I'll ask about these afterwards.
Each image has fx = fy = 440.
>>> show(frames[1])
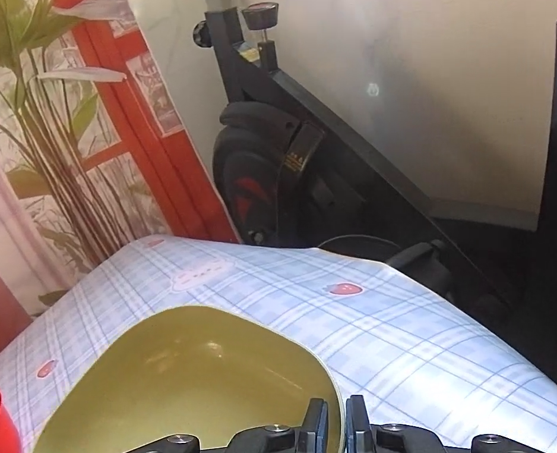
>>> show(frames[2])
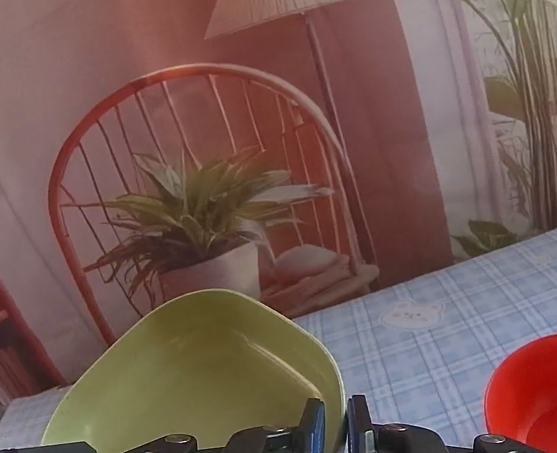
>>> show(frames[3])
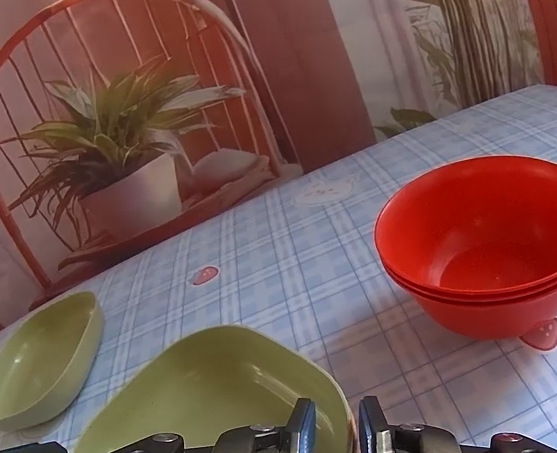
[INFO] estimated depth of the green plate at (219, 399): 19.4 cm
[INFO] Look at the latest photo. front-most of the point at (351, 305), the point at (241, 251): the point at (351, 305)
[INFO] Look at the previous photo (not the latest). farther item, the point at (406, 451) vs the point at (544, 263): the point at (544, 263)
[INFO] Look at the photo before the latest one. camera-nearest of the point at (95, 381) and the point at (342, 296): the point at (95, 381)
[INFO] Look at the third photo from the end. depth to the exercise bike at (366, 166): 58.4 cm
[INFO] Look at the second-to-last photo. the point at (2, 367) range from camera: 63.8 cm
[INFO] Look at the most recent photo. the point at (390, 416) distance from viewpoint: 19.4 cm
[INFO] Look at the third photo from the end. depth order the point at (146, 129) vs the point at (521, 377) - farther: the point at (146, 129)
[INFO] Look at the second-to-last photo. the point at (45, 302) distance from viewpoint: 60.8 cm
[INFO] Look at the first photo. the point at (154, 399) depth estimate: 18.5 cm
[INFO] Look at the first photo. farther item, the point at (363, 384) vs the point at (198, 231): the point at (198, 231)
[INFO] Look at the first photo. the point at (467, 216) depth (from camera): 49.4 cm
